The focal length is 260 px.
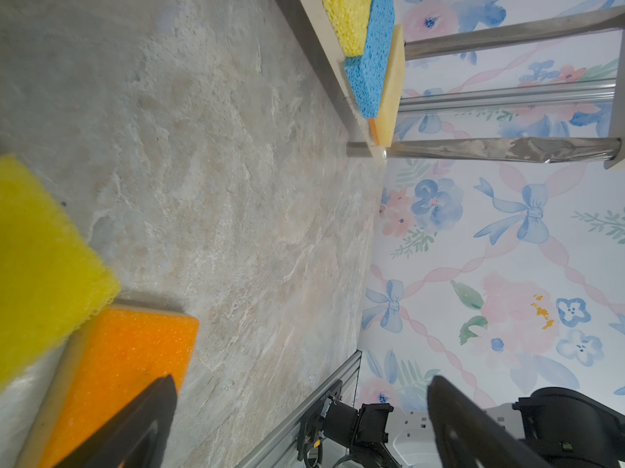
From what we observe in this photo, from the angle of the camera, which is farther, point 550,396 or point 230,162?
point 550,396

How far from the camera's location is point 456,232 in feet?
2.471

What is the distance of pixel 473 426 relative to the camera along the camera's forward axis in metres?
0.071

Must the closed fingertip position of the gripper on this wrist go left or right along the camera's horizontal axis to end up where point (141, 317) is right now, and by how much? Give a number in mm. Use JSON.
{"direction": "left", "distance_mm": 93}

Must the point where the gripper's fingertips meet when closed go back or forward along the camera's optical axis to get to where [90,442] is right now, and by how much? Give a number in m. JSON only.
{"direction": "back", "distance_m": 0.033}

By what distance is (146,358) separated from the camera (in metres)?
0.150

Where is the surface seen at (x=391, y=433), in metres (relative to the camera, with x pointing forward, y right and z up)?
(0.426, 0.127, -0.305)

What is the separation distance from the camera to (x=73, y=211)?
0.126 meters

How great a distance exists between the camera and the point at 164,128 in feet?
0.536

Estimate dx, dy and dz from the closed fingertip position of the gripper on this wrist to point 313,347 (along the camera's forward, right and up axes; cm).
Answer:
(35.1, 0.6, -12.9)

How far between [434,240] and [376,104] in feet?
1.879

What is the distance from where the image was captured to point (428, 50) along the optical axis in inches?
17.40

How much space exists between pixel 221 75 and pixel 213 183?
0.251ft

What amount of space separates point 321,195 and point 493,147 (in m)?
0.250

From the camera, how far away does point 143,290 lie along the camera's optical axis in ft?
0.535

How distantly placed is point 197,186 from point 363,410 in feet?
1.576

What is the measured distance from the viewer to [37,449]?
115 mm

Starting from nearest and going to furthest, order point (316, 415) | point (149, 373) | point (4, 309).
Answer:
1. point (4, 309)
2. point (149, 373)
3. point (316, 415)

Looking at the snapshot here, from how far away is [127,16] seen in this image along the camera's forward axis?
0.455 feet

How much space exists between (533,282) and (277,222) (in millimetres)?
698

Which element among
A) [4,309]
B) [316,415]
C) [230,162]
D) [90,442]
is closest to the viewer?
[90,442]

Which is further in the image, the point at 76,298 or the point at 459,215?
the point at 459,215

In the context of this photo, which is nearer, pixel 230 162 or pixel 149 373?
pixel 149 373

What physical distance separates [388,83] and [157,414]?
0.347m

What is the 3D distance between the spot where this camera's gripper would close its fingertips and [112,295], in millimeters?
108

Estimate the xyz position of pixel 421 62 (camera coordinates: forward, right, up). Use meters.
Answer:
(0.702, 0.280, 0.415)

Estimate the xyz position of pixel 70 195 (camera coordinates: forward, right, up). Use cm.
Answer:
(12.4, -11.9, 1.8)
